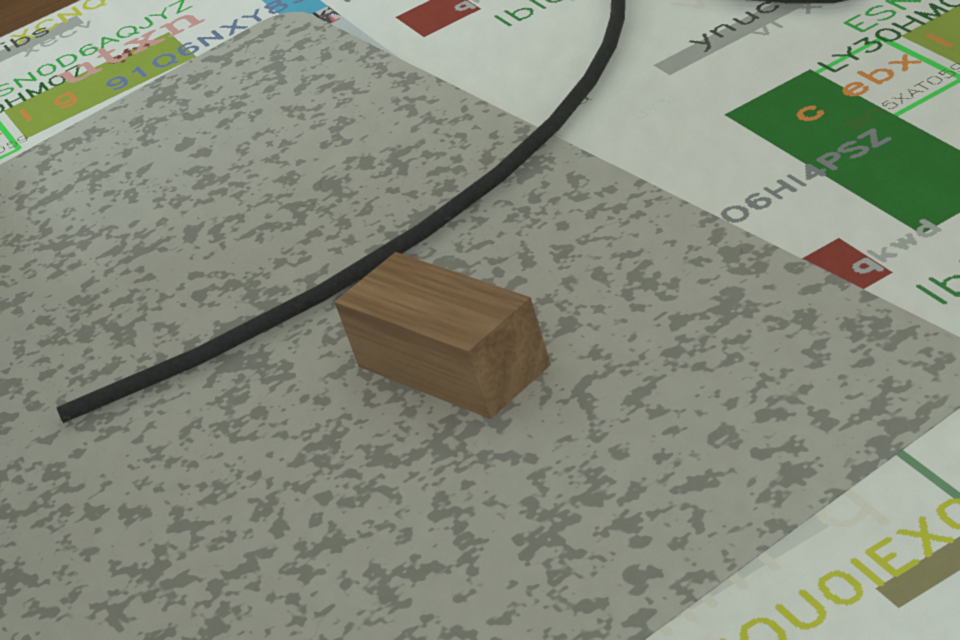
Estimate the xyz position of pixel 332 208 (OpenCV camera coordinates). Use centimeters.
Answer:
(-4.7, -3.5, 63.9)

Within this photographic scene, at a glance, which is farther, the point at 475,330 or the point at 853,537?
the point at 475,330

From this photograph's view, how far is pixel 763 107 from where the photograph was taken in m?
0.622

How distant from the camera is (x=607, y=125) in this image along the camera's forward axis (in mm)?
637

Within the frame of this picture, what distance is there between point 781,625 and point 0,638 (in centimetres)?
20.1

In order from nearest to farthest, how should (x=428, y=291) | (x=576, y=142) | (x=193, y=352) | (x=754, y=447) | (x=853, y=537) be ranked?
(x=853, y=537) < (x=754, y=447) < (x=428, y=291) < (x=193, y=352) < (x=576, y=142)

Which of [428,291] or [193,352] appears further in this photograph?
[193,352]

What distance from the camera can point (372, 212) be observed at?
0.631 meters

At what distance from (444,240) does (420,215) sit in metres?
0.019

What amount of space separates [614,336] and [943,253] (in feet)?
0.298

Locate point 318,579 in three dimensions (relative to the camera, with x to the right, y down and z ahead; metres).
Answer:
(-0.040, 0.064, 0.498)

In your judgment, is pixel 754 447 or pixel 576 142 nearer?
pixel 754 447

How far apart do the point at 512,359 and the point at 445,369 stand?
0.018 meters

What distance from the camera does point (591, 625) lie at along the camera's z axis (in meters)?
0.461

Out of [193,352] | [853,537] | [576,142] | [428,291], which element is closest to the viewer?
[853,537]

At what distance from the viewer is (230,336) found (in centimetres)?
58.7

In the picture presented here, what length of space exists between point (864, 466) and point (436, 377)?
12.1cm

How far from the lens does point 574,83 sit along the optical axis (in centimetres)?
66.4

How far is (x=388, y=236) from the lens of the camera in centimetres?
61.7

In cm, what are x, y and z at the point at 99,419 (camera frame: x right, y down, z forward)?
(-11.0, 2.9, 57.9)

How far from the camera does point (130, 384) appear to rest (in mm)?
582

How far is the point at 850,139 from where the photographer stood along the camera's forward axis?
595mm
